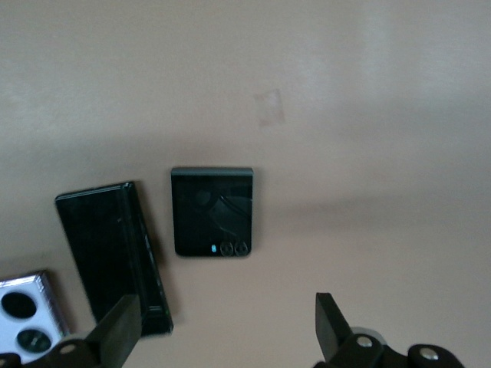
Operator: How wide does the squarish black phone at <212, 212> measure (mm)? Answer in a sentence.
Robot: The breadth of the squarish black phone at <212, 212> is about 71mm.
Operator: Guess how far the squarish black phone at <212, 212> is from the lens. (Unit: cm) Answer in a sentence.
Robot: The distance between the lens and the squarish black phone at <212, 212> is 26.8cm.
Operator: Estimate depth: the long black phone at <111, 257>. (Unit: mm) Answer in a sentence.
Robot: The z-distance from the camera to the long black phone at <111, 257> is 274mm.
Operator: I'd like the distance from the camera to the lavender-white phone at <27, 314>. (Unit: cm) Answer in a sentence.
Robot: Seen from the camera, the lavender-white phone at <27, 314> lies at a depth of 28.1cm.
